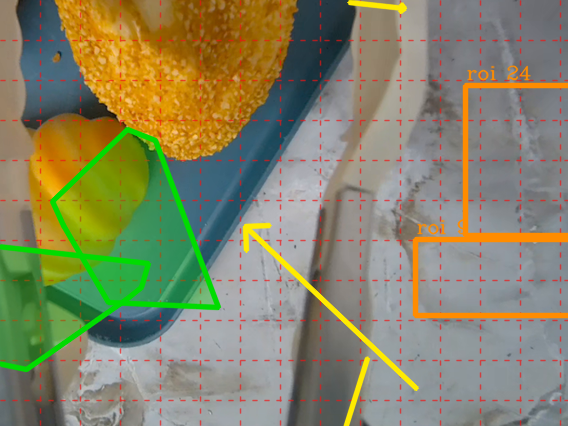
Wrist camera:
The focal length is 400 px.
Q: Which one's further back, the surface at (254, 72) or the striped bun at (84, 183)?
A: It's the striped bun at (84, 183).
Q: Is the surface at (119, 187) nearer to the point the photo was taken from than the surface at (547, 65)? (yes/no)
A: yes
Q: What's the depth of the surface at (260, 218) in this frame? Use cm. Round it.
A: That's 22 centimeters.
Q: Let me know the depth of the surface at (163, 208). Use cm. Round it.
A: I'd say 20 centimeters.
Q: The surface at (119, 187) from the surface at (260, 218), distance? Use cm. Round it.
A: Around 8 centimeters, point to point.
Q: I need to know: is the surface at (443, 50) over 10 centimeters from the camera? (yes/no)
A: yes
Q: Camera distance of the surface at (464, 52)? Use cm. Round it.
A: Somewhere near 21 centimeters.
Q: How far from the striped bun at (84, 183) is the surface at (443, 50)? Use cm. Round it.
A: Straight line: 17 centimeters.
